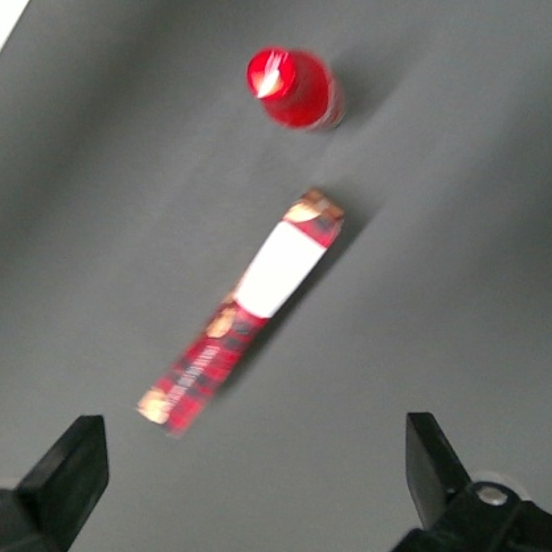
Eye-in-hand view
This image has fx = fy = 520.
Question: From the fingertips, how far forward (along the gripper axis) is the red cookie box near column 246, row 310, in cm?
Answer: 27.2

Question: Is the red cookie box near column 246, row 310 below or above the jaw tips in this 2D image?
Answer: above

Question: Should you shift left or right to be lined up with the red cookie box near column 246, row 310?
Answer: left

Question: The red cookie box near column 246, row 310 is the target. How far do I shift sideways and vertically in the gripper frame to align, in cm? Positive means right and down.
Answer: (-2.3, 4.4)

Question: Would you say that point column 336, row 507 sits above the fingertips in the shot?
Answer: no

